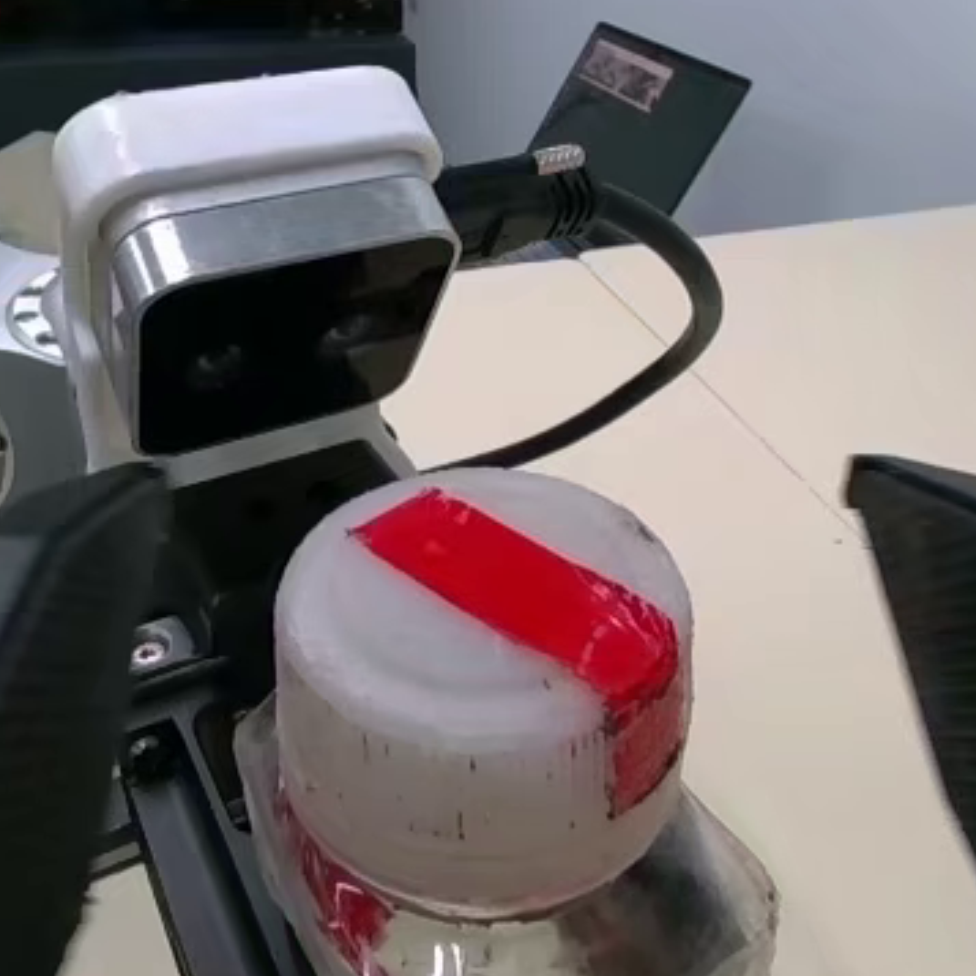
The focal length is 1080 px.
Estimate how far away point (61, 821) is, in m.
0.073
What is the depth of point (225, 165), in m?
0.125
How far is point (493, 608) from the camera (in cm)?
9.0
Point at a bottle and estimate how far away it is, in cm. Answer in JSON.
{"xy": [498, 870], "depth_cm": 8.6}
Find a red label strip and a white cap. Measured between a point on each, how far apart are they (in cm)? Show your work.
Red label strip: at (553, 605), depth: about 9.0 cm
White cap: at (466, 764), depth: about 8.2 cm
Offset across the image: about 1.3 cm
Depth offset = 9.0 - 8.2 = 0.8 cm
Distance = sqrt(offset across the image^2 + depth offset^2) = sqrt(1.3^2 + 0.8^2) = 1.5 cm
